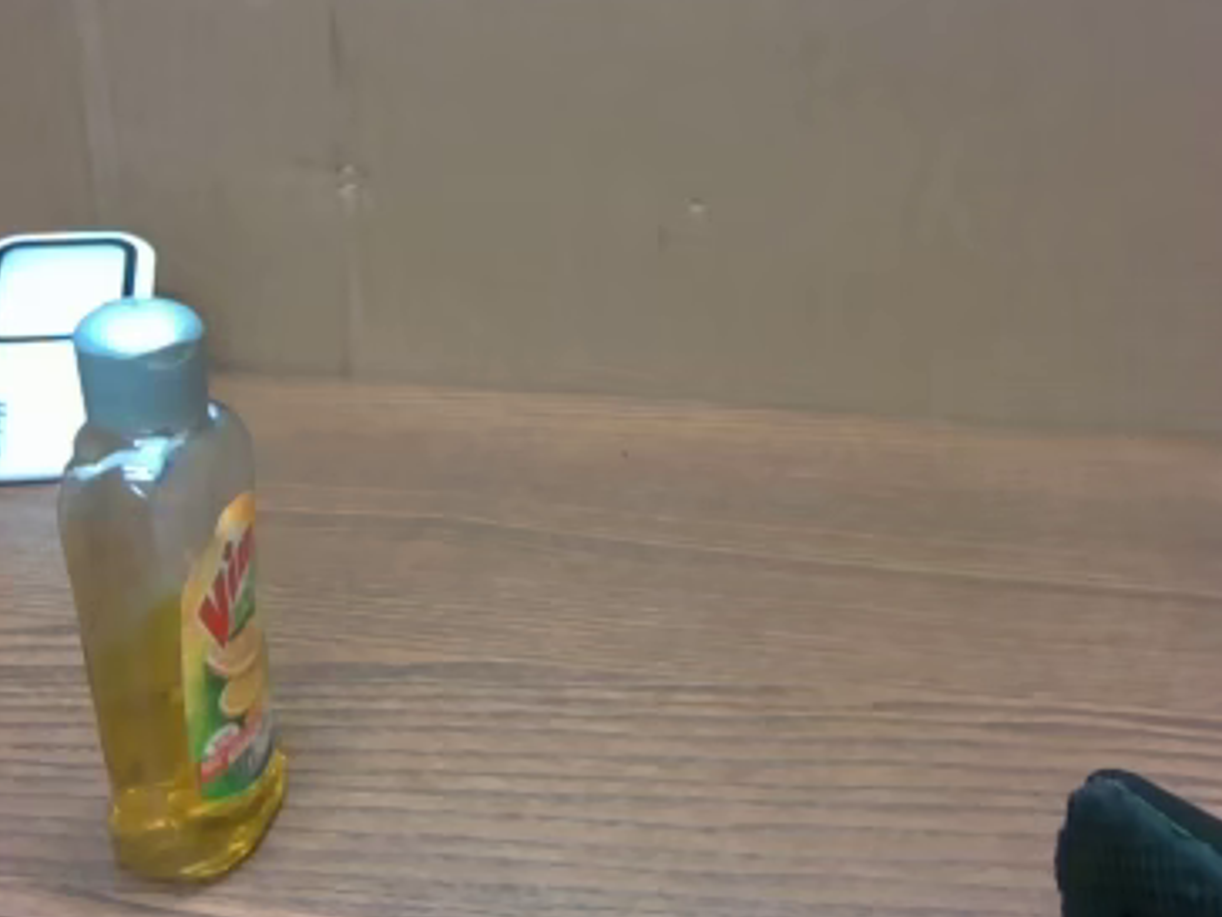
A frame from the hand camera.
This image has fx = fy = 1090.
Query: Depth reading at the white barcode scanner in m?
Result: 0.547 m
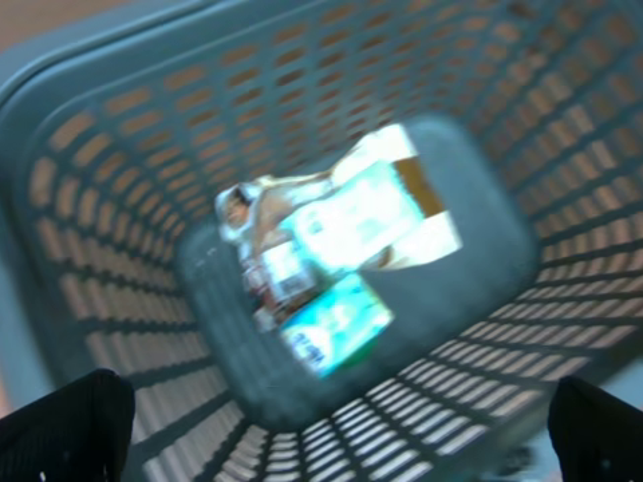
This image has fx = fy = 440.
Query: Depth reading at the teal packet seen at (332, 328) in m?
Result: 0.332 m
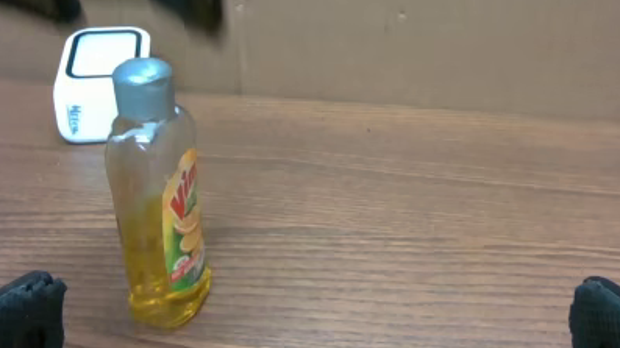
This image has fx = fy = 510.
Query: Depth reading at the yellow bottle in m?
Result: 0.271 m
